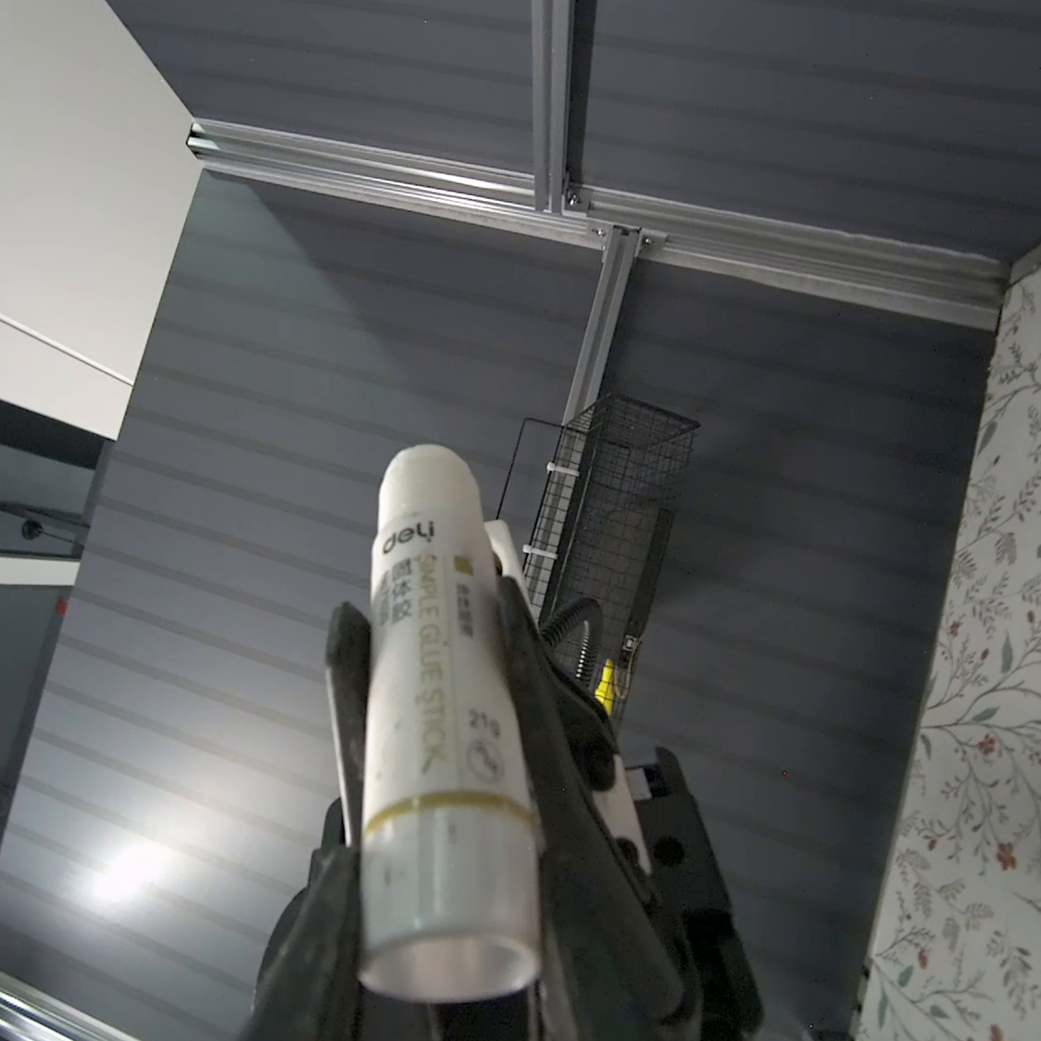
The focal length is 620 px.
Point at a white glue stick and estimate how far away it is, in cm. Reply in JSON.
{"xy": [450, 859], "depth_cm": 7.7}
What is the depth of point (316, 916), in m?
0.08
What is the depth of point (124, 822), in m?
0.75
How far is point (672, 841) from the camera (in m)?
0.15
